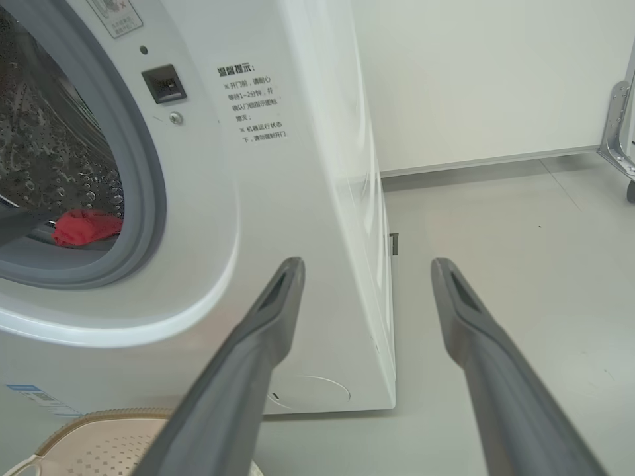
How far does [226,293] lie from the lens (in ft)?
1.02

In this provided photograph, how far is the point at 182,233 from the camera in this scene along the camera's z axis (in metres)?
0.30

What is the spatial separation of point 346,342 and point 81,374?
0.37 m

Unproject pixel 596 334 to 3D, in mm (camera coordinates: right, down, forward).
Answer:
(437, 150, 443)

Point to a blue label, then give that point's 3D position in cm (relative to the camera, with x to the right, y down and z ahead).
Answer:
[32,391], at (-43.8, 23.6, 50.9)

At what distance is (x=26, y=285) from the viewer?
1.222 ft

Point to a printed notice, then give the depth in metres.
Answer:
(254,103), 0.209 metres

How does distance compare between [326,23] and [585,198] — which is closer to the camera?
[326,23]

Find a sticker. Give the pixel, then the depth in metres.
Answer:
(116, 16), 0.210 metres

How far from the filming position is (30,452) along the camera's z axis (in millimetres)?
561

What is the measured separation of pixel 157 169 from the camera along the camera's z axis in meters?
0.27

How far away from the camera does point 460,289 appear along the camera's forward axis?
92mm

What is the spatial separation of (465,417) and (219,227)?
0.41 m

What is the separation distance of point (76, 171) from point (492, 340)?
717 mm

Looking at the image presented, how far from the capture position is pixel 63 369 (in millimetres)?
445

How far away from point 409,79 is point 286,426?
0.75 m

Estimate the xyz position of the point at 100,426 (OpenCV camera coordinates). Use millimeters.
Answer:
(-278, 240, 417)

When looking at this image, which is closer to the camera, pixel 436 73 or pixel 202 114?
pixel 202 114

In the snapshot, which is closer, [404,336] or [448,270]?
[448,270]

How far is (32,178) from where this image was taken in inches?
21.18
